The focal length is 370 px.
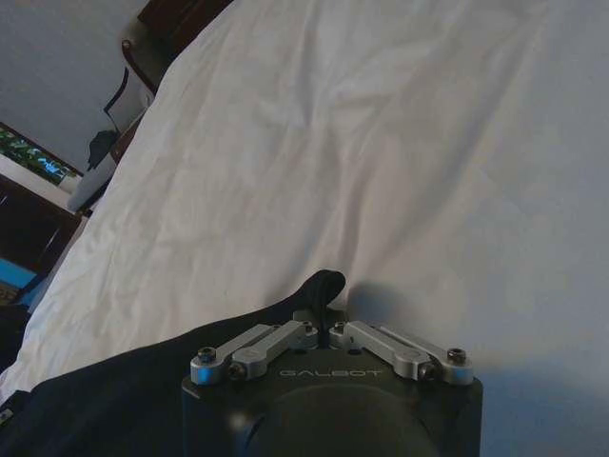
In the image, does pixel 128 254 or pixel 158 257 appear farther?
pixel 128 254

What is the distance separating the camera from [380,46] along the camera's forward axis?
359 millimetres

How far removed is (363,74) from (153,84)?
2.85 m

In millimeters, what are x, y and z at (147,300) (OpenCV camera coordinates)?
(-173, 78, 419)

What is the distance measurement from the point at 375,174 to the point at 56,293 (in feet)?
2.23

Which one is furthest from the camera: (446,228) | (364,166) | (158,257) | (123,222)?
(123,222)

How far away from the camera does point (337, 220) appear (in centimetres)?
26.6

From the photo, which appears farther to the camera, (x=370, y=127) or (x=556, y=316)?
(x=370, y=127)

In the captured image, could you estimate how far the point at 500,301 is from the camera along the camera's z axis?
158 millimetres

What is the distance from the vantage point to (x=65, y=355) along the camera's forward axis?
0.47 metres

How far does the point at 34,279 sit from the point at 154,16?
3403 millimetres

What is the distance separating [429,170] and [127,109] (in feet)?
13.03

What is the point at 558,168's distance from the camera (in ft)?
0.55

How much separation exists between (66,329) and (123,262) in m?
0.13

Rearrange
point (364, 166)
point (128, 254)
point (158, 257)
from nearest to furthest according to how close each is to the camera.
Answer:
point (364, 166) < point (158, 257) < point (128, 254)

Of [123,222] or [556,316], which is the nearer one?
[556,316]

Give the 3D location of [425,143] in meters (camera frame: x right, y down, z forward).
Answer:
(0.079, -0.056, 0.235)

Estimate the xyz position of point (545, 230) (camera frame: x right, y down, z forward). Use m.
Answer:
(0.106, 0.000, 0.160)

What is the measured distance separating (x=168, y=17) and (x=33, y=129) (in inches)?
86.47

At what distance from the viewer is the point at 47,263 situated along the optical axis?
14.398 ft

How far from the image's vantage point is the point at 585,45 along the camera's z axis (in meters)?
0.19

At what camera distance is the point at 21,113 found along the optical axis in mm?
3701

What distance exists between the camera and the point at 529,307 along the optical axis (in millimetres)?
149
